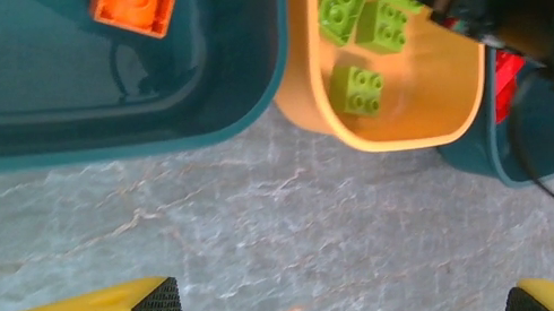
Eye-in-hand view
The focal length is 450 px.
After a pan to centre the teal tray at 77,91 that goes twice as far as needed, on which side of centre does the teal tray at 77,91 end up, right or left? right
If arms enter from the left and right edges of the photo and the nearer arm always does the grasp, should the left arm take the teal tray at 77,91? yes
